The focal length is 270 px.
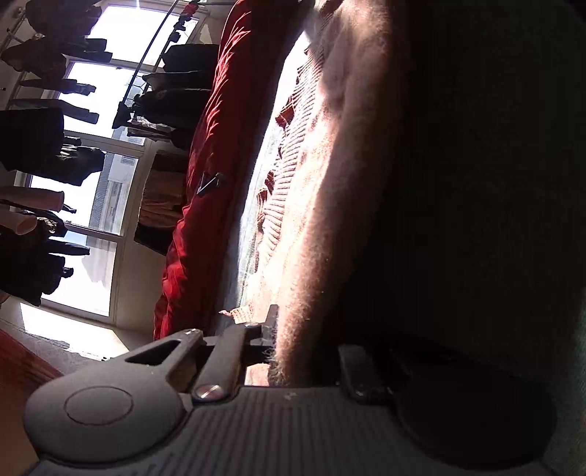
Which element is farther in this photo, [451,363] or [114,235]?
[114,235]

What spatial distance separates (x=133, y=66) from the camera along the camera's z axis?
5.877 feet

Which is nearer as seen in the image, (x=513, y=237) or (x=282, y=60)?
(x=513, y=237)

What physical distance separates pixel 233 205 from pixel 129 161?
2003mm

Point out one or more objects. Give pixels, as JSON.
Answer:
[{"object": "fuzzy pink knitted sweater", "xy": [329, 190]}]

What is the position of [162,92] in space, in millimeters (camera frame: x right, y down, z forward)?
(-701, -851, 1209)

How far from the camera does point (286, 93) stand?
0.459 m

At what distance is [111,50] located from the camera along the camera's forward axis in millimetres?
1638

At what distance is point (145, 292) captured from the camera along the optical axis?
216.2 centimetres

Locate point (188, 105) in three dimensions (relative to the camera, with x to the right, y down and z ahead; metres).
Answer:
(-0.550, -0.763, 1.256)

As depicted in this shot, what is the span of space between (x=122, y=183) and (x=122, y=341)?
1.365 m

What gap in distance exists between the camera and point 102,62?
155.8 cm

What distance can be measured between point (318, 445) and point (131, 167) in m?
2.562

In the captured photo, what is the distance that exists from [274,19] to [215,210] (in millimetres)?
619

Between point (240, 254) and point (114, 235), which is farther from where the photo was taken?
point (114, 235)

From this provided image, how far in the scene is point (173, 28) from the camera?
1.694m

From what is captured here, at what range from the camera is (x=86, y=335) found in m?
1.767

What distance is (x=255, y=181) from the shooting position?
1.690 feet
